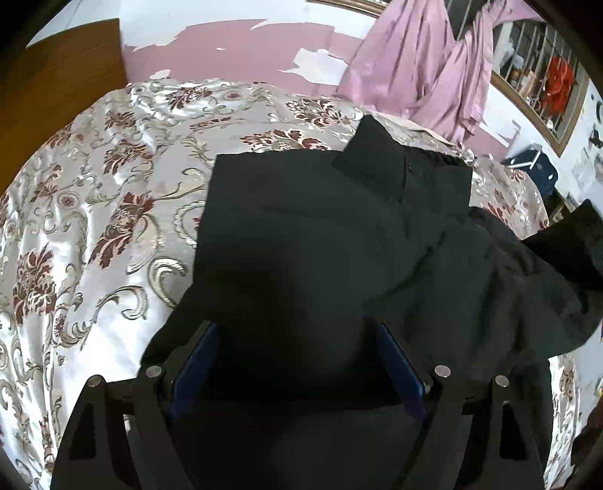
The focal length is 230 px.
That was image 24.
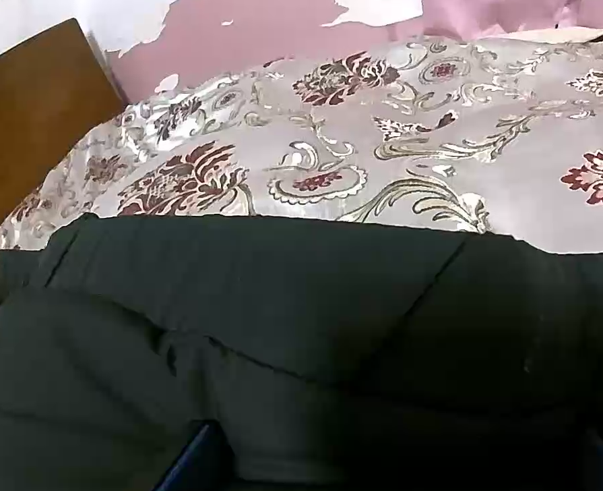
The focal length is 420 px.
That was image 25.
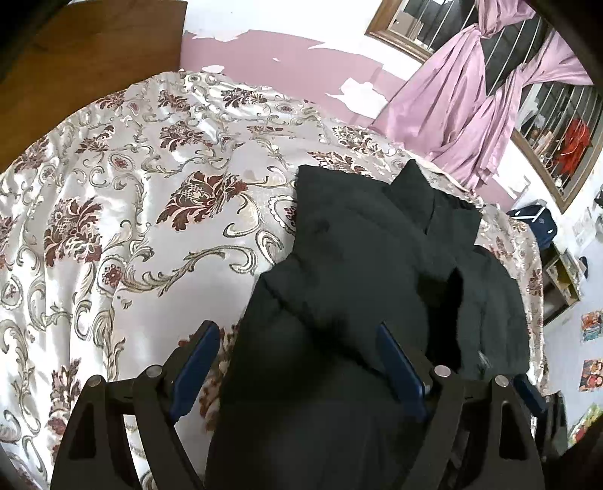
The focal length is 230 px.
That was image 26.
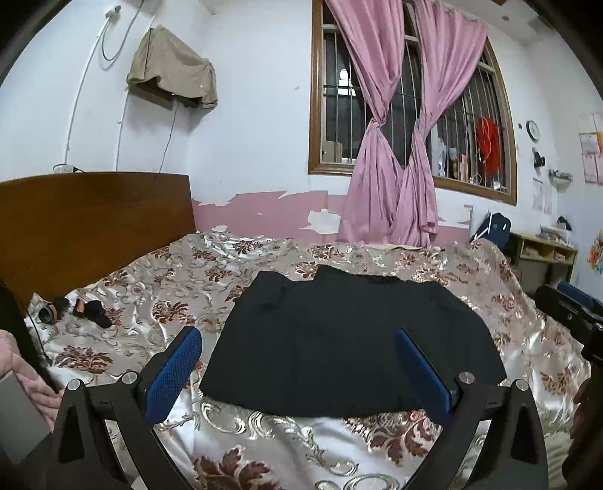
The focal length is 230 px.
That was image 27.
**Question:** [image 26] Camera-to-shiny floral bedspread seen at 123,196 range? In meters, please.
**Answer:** 0.312 meters

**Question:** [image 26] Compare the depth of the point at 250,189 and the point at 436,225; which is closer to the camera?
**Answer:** the point at 250,189

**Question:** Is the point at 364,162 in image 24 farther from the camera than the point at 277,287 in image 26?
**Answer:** yes

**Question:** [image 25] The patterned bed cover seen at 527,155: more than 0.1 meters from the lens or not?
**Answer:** yes

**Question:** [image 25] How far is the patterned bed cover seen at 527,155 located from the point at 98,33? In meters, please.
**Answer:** 1.473 meters

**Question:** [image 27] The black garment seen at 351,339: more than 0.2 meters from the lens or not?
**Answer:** yes

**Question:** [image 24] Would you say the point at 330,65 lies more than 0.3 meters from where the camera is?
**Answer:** yes

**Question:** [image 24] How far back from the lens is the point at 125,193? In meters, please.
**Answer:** 0.292 meters

